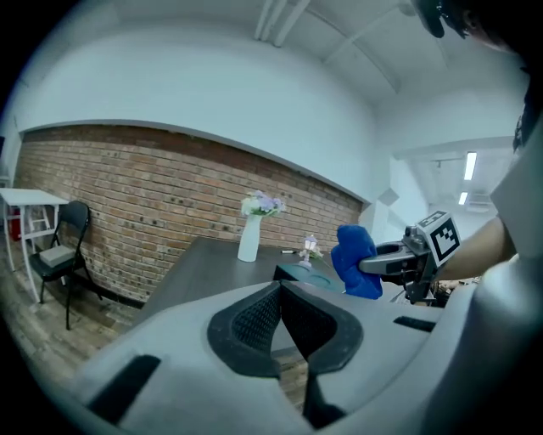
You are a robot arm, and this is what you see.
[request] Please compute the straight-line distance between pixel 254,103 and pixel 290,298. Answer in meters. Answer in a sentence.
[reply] The direct distance between pixel 254,103 and pixel 290,298 works out to 1.125 meters.
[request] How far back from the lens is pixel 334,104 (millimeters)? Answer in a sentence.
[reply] From the viewpoint of this photo, pixel 334,104 is 1027 millimeters away.
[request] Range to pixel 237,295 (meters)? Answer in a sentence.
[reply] The camera sees pixel 237,295 at a depth of 0.082 meters.
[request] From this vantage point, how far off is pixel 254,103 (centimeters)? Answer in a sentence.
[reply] From where the picture was taken, pixel 254,103 is about 74.7 centimeters away.
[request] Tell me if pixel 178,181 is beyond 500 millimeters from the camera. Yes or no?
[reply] Yes
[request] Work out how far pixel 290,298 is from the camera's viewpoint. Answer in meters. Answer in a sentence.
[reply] The camera sees pixel 290,298 at a depth of 0.090 meters.
